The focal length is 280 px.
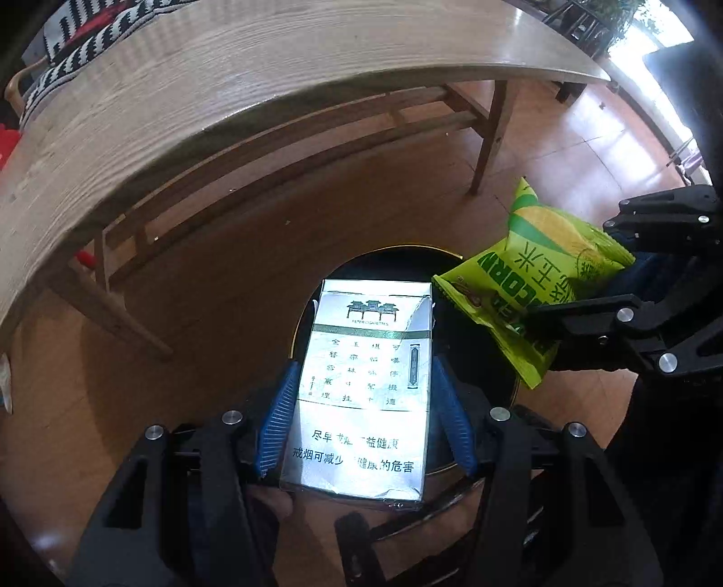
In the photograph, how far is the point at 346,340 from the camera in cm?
12.6

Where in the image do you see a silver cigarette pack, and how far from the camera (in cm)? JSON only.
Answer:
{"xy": [361, 384], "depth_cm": 11.1}

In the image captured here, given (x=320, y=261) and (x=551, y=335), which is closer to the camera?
(x=551, y=335)

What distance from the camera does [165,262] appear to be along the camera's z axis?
0.53m

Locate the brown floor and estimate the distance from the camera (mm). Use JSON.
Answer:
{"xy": [226, 293], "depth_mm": 523}

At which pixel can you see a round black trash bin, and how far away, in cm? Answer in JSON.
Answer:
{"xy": [397, 262], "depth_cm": 29.2}

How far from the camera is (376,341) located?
124 millimetres

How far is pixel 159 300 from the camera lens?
504mm

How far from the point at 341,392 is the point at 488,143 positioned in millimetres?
535

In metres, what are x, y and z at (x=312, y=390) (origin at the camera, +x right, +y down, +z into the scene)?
(-0.022, 0.041, 0.112)

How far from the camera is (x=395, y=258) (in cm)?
29.0

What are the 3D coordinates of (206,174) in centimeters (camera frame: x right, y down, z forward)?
(-24.8, -18.9, 36.2)

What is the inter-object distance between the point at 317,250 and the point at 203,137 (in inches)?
18.27

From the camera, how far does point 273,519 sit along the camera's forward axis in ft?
0.95

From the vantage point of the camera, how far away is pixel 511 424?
0.07 meters

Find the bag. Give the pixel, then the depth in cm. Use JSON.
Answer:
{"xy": [529, 289], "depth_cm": 10.8}

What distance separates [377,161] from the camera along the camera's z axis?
25.21 inches

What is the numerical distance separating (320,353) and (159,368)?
55.6 centimetres

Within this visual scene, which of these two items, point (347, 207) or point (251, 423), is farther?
point (347, 207)

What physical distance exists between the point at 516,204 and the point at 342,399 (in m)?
0.12

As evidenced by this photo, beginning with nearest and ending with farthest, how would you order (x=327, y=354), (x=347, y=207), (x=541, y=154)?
(x=327, y=354) → (x=347, y=207) → (x=541, y=154)

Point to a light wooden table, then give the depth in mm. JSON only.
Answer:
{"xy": [180, 90], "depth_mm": 106}
